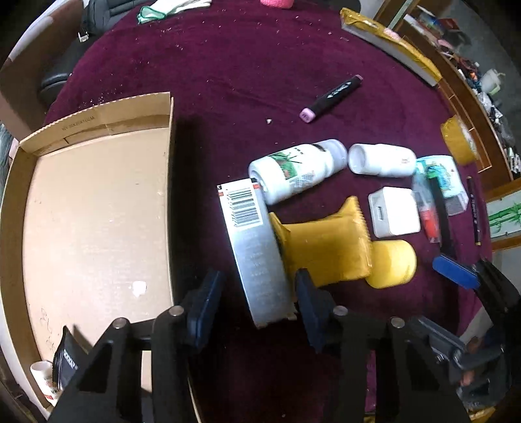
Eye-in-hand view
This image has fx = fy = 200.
Report the depth value at the white square box at pixel 394,211.
16.0 centimeters

I need the length of the barcode at pixel 244,207.
2.4 centimeters

Let's figure out how wide the barcode at pixel 244,207 is.
1.7 centimeters

Compare the depth of the shallow cardboard tray at pixel 98,130 and the black marker at pixel 332,97; which is closer to the camera?
the shallow cardboard tray

Guess how far the yellow packet at pixel 326,247 is from the lens.
13.4 centimeters

